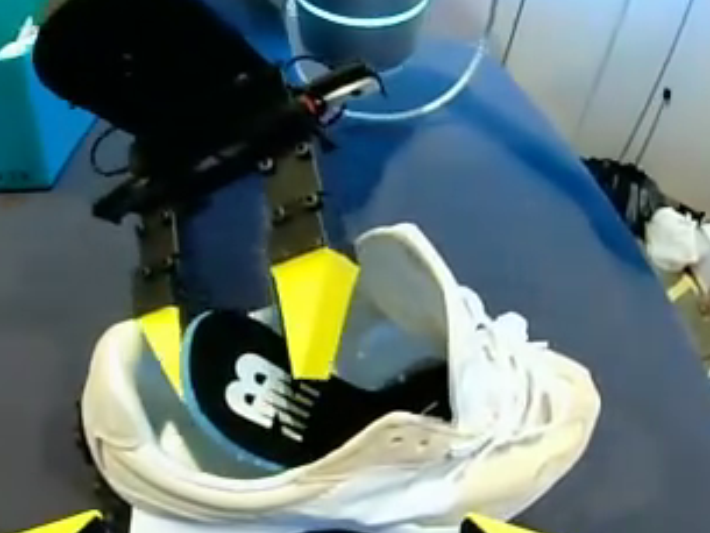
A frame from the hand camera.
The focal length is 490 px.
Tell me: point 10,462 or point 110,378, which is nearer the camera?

Point 110,378

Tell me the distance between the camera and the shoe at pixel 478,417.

18.5 cm

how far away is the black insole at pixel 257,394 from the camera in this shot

16.8 cm

